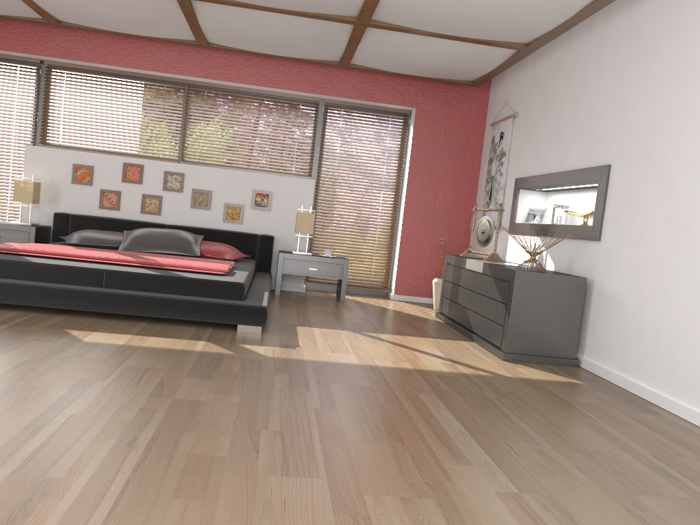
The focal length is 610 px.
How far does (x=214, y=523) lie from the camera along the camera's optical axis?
1538mm

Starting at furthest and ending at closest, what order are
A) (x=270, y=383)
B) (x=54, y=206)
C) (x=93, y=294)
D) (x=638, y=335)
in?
(x=54, y=206) > (x=93, y=294) > (x=638, y=335) > (x=270, y=383)

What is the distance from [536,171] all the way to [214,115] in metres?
3.44

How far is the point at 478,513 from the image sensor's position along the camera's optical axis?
1.77 meters

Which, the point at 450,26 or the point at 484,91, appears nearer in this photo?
the point at 450,26

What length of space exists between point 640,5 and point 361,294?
3985mm

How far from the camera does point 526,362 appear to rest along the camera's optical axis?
13.3 feet

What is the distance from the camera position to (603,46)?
14.1 feet

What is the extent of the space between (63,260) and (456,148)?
4165 mm

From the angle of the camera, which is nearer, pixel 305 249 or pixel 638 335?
pixel 638 335

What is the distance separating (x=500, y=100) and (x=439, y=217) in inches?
53.8

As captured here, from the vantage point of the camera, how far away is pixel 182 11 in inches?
198

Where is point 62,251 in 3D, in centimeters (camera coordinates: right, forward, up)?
(-206, 434, 8)

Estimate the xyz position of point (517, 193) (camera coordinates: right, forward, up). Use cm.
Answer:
(152, 553, 63)

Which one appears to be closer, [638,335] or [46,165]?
[638,335]

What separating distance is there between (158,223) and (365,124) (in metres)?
2.46

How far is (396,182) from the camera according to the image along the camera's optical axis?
6.77 metres

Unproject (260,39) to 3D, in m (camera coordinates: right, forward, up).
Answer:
(-0.80, 5.38, 1.98)

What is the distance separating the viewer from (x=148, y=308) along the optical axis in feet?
12.8

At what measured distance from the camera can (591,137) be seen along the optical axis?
4.32 metres

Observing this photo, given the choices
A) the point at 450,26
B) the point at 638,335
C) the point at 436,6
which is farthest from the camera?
the point at 450,26

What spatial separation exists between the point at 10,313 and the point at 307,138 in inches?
146

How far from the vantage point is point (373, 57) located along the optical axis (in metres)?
5.67
